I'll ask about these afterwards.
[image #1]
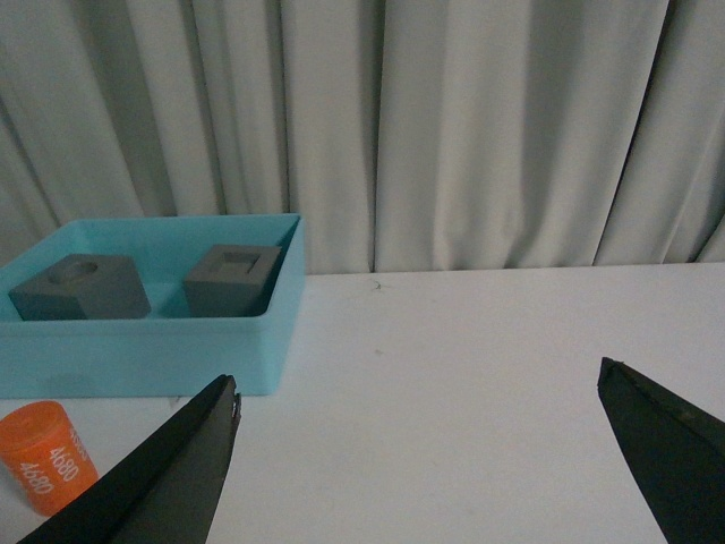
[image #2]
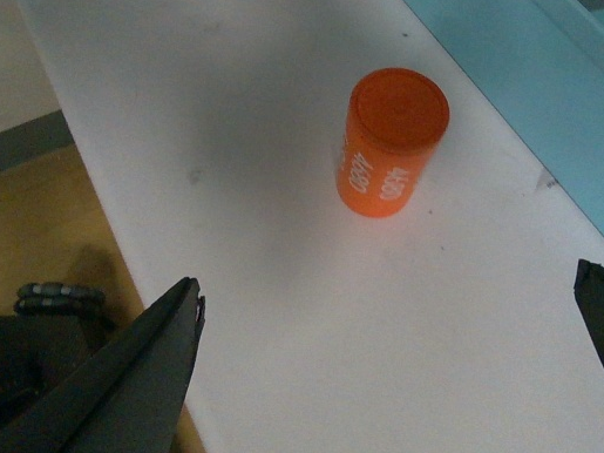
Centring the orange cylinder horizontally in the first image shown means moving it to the right.
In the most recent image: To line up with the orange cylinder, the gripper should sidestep right.
